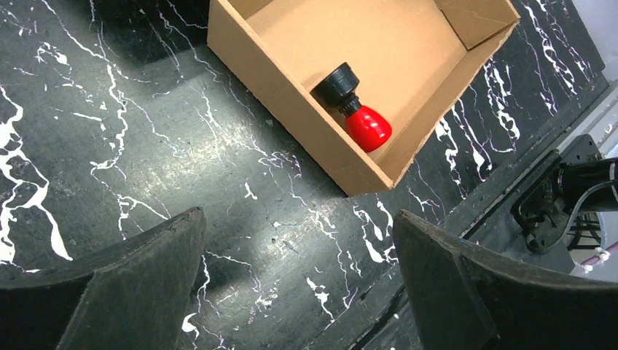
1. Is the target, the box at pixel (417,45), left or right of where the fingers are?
Right, no doubt.
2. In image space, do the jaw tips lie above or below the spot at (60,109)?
In the picture, the jaw tips are below the spot at (60,109).
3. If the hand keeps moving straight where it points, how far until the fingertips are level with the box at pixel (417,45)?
The box at pixel (417,45): 25.4 cm.
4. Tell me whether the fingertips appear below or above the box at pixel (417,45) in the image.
In the image, the fingertips are below the box at pixel (417,45).
